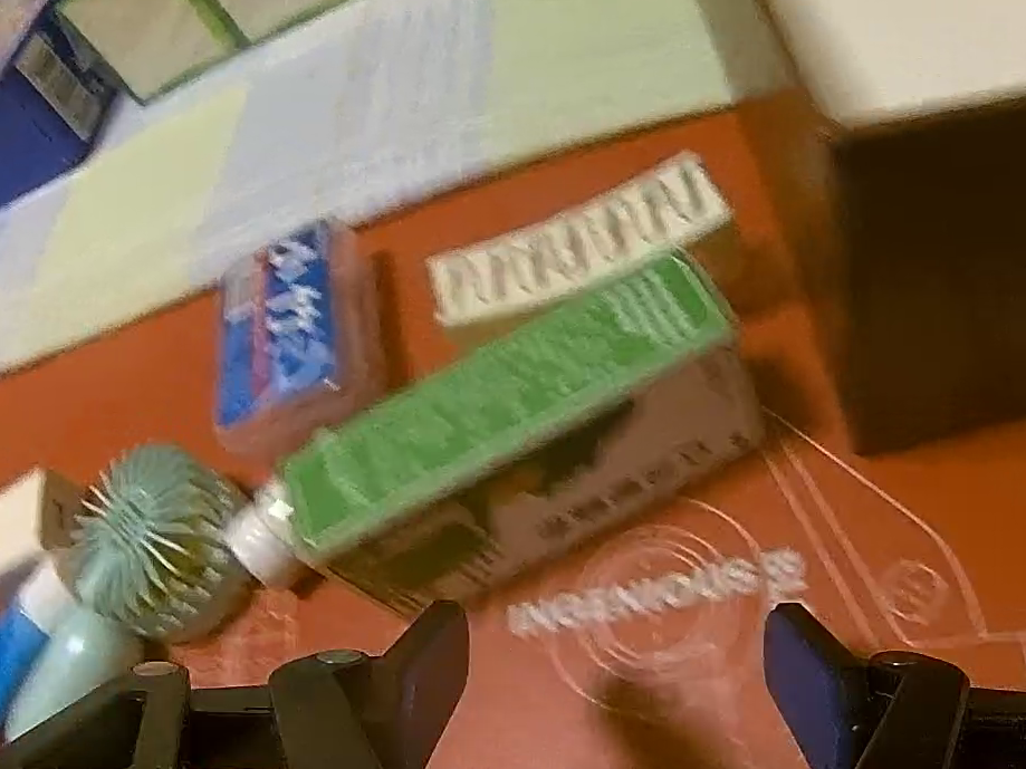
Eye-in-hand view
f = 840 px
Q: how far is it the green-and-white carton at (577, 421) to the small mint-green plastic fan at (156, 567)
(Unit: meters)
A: 0.148 meters
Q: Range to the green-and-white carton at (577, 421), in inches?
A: 7.3 inches
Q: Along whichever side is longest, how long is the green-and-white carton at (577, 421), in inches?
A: 4.3 inches
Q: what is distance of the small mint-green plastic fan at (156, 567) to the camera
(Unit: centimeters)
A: 23.0 centimeters
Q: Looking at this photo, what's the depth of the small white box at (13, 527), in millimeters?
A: 266 millimeters
